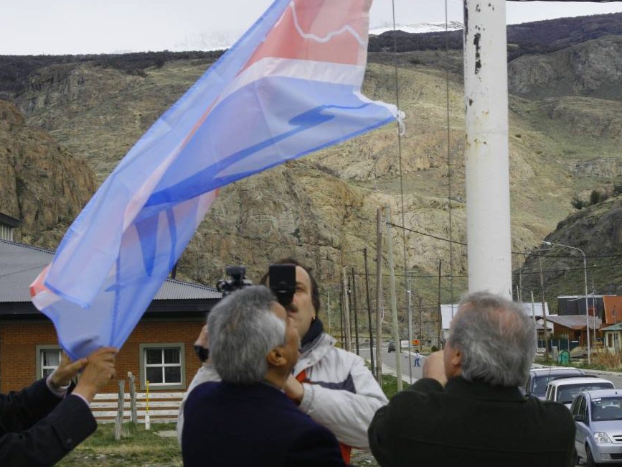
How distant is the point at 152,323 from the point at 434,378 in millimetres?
28879

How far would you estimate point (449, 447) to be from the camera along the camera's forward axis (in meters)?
4.07

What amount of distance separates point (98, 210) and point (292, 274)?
3.74 ft

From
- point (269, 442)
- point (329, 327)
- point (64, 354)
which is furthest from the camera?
point (329, 327)

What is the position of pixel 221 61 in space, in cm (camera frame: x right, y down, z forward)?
(-46, -88, 565)

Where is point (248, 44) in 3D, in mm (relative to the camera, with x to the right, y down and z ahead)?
(-319, -964, 5682)

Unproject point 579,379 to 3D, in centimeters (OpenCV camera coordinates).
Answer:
(617, 336, 2570)

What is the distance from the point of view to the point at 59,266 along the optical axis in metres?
4.93

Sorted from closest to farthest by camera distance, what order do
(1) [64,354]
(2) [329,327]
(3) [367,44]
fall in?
(1) [64,354] → (3) [367,44] → (2) [329,327]

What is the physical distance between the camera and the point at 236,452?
12.7 ft

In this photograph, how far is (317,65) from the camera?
580 cm

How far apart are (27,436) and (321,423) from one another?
45.0 inches

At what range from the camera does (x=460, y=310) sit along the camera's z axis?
4279 mm

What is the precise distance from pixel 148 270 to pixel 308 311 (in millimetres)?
871

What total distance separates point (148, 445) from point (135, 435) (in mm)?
3924

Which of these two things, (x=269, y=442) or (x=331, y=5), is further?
(x=331, y=5)

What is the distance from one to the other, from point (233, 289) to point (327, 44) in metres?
1.91

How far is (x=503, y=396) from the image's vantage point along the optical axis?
163 inches

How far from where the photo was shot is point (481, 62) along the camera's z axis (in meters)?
6.08

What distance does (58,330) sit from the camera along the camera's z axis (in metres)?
4.85

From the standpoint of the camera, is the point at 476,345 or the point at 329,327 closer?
the point at 476,345

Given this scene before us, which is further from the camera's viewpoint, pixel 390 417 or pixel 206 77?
pixel 206 77

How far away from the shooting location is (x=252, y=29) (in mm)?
5745
